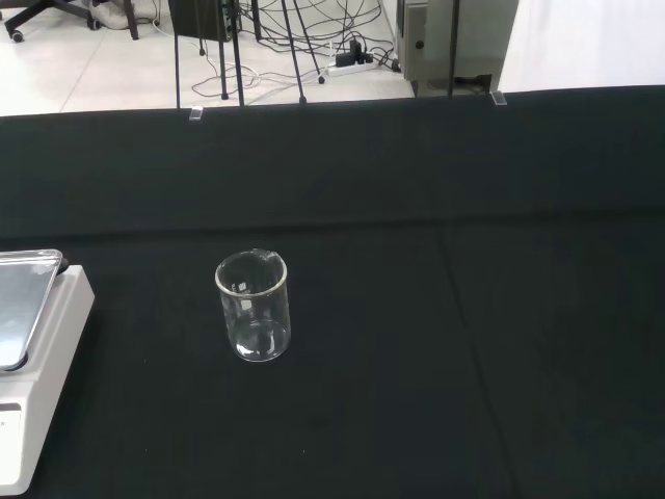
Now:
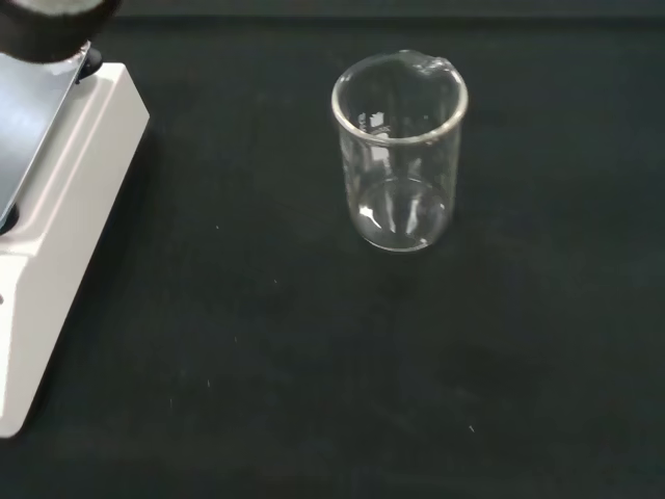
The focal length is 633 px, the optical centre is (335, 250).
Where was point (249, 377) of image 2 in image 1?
[172, 447]
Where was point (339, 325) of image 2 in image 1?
[226, 411]
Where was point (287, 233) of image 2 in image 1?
[191, 361]
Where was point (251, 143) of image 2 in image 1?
[164, 309]
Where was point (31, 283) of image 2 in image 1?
[36, 397]
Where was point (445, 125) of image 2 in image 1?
[277, 284]
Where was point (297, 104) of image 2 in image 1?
[193, 282]
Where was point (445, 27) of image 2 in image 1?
[285, 230]
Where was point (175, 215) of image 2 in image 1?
[115, 357]
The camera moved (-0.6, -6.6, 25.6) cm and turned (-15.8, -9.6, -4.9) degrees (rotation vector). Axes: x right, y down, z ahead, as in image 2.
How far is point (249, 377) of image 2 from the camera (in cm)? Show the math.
In image 1: (172, 447)
Lens distortion: small
With the camera's turn undone = (172, 447) rotated by (15.8, 9.6, 4.9) degrees = (279, 254)
Disparity in y = 254 - 377 = -123 px
Pixels from centre = 254 - 250 = 4 px
Depth = (focal length × move down - pixels from centre × move ahead) / disparity = (633 × (-6.6) - 4 × 25.6) / (-123) = (-4177.8 - 102.4) / (-123) = -4280.2 / (-123) = 34.8 cm
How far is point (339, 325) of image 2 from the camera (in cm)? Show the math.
In image 1: (226, 411)
Lens distortion: small
With the camera's turn undone = (226, 411) rotated by (15.8, 9.6, 4.9) degrees = (330, 227)
Disparity in y = 227 - 325 = -98 px
Pixels from centre = 227 - 250 = -23 px
Depth = (focal length × move down - pixels from centre × move ahead) / disparity = (633 × (-6.6) - (-23) × 25.6) / (-98) = (-4177.8 - (-588.8)) / (-98) = -3589 / (-98) = 36.6 cm
